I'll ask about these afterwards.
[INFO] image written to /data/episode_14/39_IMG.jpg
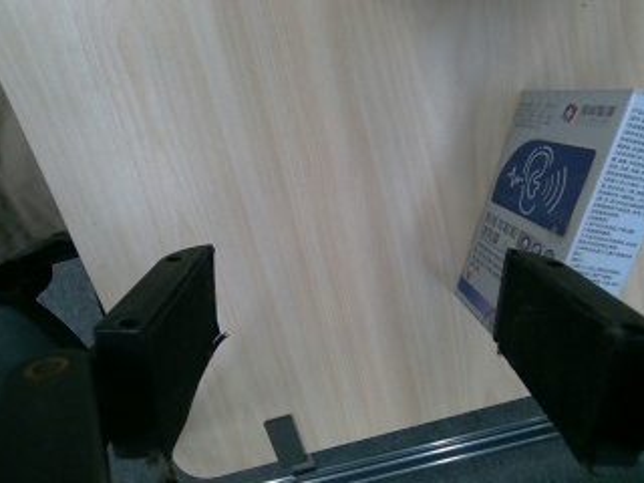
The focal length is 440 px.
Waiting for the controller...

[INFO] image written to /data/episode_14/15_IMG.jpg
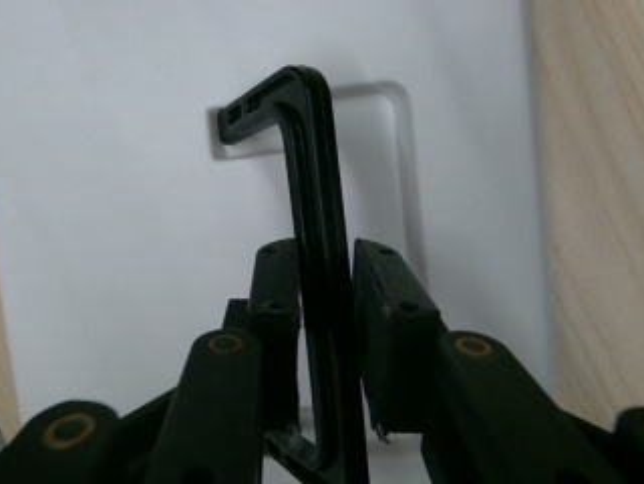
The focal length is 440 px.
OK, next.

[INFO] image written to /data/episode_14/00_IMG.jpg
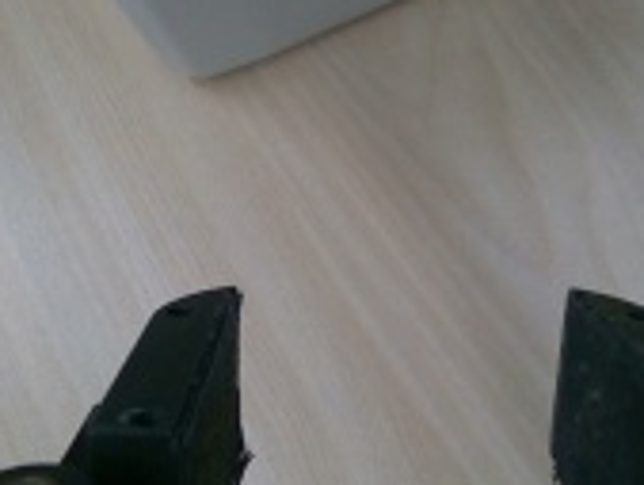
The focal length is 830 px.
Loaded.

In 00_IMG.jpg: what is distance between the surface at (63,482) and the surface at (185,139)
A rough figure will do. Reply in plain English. Between the surface at (63,482) and the surface at (185,139), the distance is 19 cm.
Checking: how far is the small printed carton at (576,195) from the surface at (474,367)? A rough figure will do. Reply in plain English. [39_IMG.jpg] The actual distance between the small printed carton at (576,195) and the surface at (474,367) is close to 17 cm.
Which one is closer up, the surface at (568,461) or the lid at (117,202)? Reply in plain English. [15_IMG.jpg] The surface at (568,461) and the lid at (117,202) differ in depth, and the closer of them is the surface at (568,461).
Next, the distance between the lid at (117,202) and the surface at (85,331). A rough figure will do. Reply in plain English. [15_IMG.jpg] distance from the lid at (117,202) to the surface at (85,331) is roughly 5 cm
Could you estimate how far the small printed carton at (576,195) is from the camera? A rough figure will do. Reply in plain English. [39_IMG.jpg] In camera coordinates, the small printed carton at (576,195) has a depth of 20 cm.
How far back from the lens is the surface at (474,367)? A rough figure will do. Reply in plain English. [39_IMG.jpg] Looking through the camera, the surface at (474,367) is about 32 cm away.
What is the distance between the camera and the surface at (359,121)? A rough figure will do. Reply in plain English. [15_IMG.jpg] The surface at (359,121) has a depth from the camera of 13 cm.
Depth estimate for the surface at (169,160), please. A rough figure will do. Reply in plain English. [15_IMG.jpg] From the lens, the surface at (169,160) is about 13 cm away.
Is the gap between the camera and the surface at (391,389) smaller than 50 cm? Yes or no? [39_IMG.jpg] Yes.
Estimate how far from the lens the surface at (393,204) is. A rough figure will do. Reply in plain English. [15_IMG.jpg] Relative to the camera, the surface at (393,204) sits at a depth of 14 cm.
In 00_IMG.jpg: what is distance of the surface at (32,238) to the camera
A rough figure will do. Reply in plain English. In camera coordinates, the surface at (32,238) has a depth of 25 cm.
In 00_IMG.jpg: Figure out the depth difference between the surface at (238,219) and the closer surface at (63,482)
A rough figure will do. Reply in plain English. The camera's distance to the surface at (238,219) is greater than its distance to the surface at (63,482) by 17 cm.
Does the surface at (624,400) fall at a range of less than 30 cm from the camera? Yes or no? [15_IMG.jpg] Yes.
